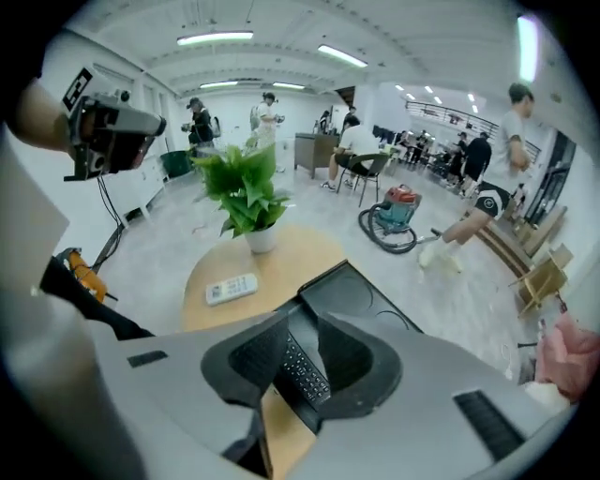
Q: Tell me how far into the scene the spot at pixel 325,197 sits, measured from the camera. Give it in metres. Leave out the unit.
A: 1.86
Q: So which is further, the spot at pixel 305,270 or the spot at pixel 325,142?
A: spot at pixel 325,142
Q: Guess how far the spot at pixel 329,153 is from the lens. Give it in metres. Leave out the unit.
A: 2.20
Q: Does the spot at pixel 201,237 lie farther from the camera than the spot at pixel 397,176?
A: Nope
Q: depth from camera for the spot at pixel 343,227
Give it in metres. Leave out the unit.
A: 1.36
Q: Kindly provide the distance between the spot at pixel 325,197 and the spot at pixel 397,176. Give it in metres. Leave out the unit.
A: 2.84
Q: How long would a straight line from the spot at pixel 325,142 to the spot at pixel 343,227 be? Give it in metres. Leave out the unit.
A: 1.66
